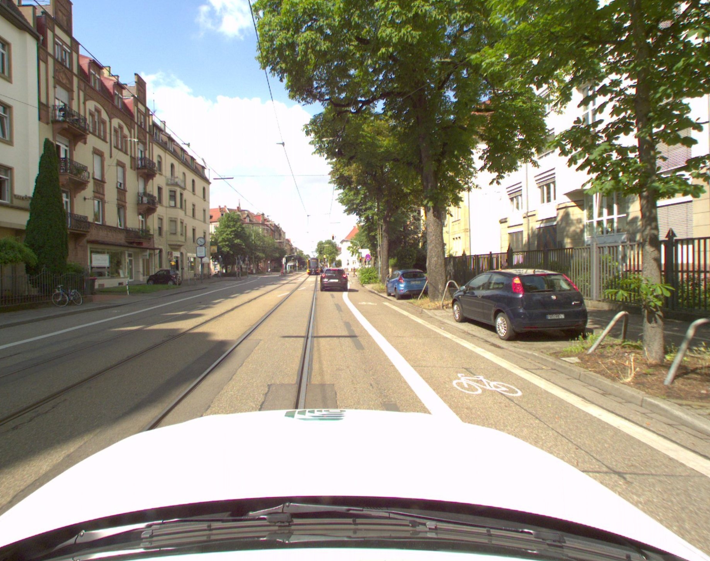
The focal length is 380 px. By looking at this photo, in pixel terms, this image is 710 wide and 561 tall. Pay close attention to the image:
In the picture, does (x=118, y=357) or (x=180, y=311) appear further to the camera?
(x=180, y=311)

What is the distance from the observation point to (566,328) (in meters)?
8.91

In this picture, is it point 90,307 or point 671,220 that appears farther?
point 671,220

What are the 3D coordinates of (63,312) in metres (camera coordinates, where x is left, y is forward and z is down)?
(10.81, 12.75, 1.19)

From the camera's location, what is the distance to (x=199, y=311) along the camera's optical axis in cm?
1306

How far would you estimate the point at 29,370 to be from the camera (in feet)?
17.6

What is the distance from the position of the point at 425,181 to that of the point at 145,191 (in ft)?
98.7

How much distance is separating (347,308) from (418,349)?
7.11 meters

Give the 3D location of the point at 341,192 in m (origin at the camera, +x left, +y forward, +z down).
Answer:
(1.47, 35.24, -8.20)

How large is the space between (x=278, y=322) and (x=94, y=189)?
25858mm

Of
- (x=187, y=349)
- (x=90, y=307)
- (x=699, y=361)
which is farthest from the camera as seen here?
(x=90, y=307)

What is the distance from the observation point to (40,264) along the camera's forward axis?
584 inches

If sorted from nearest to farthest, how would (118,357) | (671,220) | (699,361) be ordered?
(699,361) → (118,357) → (671,220)

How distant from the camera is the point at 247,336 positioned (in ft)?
27.5

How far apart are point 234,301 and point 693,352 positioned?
608 inches

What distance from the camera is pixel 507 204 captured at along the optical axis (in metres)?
30.3

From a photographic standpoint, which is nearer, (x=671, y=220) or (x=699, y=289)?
(x=699, y=289)

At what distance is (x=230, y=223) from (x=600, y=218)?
66.1 metres

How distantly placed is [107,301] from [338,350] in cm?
1689

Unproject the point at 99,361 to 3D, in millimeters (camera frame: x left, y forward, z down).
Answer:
(4326, 5923, 1362)

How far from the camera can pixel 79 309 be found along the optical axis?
46.6 feet

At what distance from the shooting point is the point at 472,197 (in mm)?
38784

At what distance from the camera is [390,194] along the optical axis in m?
24.6
